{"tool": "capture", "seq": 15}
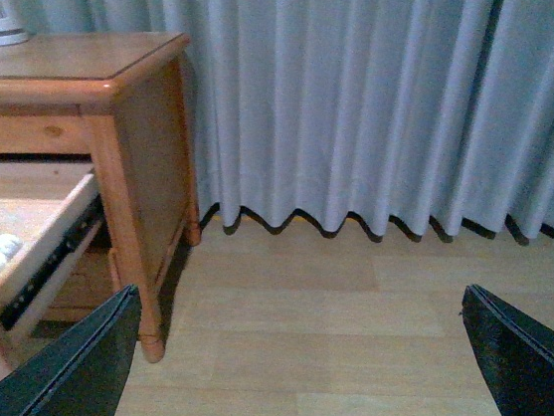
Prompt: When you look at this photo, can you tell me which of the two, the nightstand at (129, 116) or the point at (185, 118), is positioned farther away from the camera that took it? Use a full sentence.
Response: Between the nightstand at (129, 116) and the point at (185, 118), the greater distance from the camera belongs to the point at (185, 118).

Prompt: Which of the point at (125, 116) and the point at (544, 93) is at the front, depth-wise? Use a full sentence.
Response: In the depth comparison of the point at (125, 116) and the point at (544, 93), the closer one is the point at (125, 116).

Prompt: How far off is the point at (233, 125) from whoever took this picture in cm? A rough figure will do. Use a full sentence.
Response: The point at (233, 125) has a depth from the camera of 91cm.

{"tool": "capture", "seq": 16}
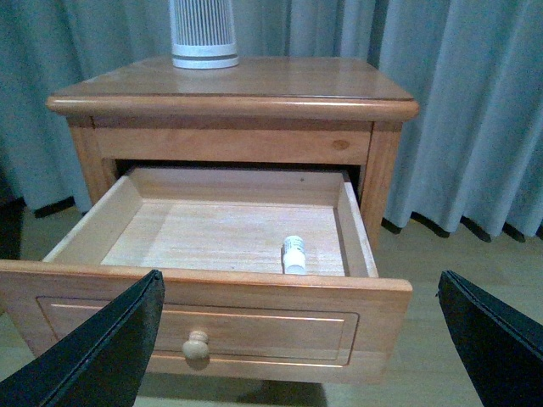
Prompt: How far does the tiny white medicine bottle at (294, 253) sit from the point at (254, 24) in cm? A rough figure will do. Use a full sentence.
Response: From the point at (254, 24) to the tiny white medicine bottle at (294, 253) it is 63cm.

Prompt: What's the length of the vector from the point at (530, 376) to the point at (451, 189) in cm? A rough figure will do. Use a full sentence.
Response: In the real scene, the point at (530, 376) and the point at (451, 189) are separated by 101cm, point to point.

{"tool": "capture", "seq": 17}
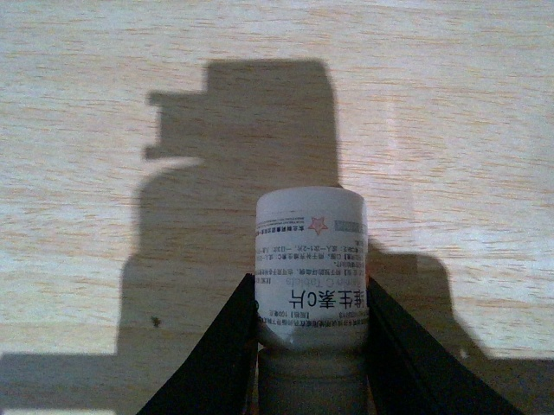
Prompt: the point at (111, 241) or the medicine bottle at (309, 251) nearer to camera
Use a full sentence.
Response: When the point at (111, 241) and the medicine bottle at (309, 251) are compared by distance to the camera, the closer is the medicine bottle at (309, 251).

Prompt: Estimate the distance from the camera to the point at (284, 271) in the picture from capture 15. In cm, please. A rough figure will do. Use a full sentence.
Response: Relative to the camera, the point at (284, 271) in the picture from capture 15 sits at a depth of 97cm.

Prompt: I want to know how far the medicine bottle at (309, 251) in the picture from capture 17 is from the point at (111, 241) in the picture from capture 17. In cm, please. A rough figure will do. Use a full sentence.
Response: The distance separating the medicine bottle at (309, 251) in the picture from capture 17 and the point at (111, 241) in the picture from capture 17 is roughly 7cm.

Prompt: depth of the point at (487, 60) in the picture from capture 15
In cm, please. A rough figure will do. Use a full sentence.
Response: The estimated depth of the point at (487, 60) in the picture from capture 15 from the camera is 82cm.

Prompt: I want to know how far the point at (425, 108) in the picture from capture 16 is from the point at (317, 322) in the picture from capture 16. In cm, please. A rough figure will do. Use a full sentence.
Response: Measured point to point, the point at (425, 108) in the picture from capture 16 and the point at (317, 322) in the picture from capture 16 are 73cm apart.

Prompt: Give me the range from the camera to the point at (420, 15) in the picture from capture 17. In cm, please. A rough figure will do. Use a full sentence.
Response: The point at (420, 15) in the picture from capture 17 sits 12cm from the camera.

